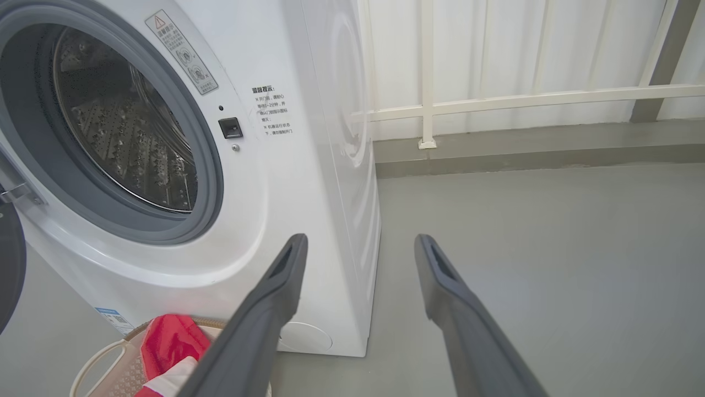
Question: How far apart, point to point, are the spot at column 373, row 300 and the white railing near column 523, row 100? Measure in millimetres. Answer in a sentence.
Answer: They're about 840 mm apart.

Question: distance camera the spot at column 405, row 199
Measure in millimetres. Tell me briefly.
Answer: Depth: 880 mm.

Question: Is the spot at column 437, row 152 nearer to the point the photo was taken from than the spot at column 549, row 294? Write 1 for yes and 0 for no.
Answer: 0

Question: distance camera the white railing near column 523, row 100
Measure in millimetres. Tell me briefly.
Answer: 905 mm.

